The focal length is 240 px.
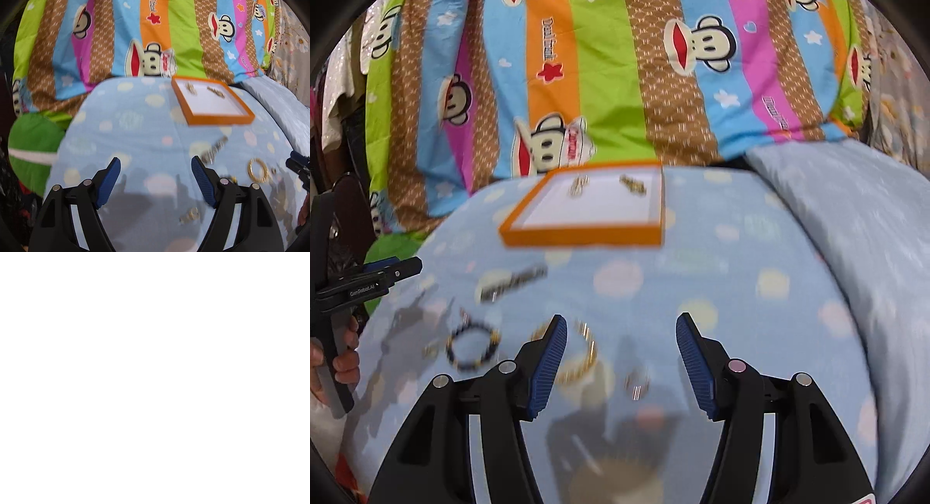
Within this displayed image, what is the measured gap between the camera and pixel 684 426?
0.422 feet

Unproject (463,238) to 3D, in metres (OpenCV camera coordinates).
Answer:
(-0.270, -0.038, 0.347)

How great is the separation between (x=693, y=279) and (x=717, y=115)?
1.404 ft

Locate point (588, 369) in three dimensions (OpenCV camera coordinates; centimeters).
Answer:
(-2.5, 8.3, 17.0)

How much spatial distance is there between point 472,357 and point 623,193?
0.304 metres

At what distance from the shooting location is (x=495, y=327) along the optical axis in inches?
8.23

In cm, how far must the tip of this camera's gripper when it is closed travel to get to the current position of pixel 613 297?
9.1

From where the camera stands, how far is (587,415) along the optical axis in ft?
0.469

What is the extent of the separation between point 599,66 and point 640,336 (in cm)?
59.8

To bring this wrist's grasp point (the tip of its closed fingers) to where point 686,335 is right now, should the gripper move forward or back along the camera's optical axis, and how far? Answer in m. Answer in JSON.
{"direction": "back", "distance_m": 0.029}

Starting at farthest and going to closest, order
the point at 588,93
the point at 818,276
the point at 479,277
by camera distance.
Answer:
the point at 588,93
the point at 479,277
the point at 818,276

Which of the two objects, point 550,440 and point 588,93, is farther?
point 588,93

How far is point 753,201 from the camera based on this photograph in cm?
31.2

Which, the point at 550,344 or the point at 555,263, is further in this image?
the point at 555,263

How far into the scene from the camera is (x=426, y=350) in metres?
0.192

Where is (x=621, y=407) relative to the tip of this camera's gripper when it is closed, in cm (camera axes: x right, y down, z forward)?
(-0.1, 6.6, 1.6)

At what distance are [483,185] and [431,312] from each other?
0.446 metres

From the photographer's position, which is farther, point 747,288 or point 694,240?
point 694,240

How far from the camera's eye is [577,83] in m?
0.459

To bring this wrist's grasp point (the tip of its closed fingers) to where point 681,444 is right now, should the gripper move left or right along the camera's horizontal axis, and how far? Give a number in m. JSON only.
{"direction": "right", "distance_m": 0.038}

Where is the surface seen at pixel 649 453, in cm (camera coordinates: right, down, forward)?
(1.8, 12.5, 11.8)

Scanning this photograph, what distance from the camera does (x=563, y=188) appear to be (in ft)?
1.352

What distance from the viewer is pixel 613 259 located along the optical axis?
25.7 centimetres

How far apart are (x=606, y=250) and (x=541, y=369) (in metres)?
0.199

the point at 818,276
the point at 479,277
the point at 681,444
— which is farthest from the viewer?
the point at 479,277

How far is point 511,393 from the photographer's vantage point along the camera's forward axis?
0.063 metres

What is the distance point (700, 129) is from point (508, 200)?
1.370 ft
